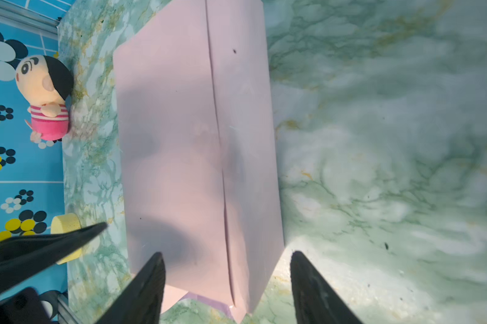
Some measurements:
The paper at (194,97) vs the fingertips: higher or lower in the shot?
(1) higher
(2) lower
1
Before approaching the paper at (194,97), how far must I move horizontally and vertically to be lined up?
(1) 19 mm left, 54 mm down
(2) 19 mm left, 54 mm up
2
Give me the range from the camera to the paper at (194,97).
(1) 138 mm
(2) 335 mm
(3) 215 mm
1
